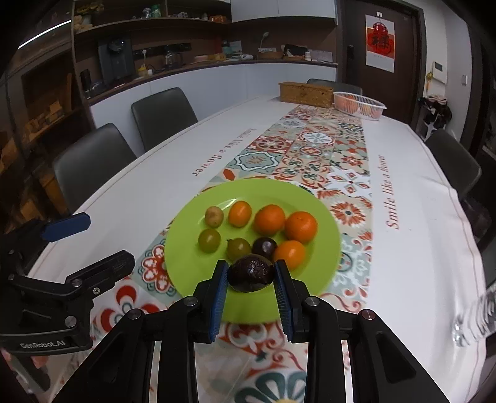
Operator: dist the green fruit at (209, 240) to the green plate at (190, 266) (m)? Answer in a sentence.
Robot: The distance from the green fruit at (209, 240) to the green plate at (190, 266) is 0.039 meters.
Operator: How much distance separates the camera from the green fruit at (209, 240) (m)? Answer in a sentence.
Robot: The camera is separated from the green fruit at (209, 240) by 0.218 meters.
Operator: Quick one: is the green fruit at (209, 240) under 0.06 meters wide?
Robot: Yes.
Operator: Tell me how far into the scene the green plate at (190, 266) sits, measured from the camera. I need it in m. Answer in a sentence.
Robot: Relative to the camera, the green plate at (190, 266) sits at a depth of 0.207 meters.
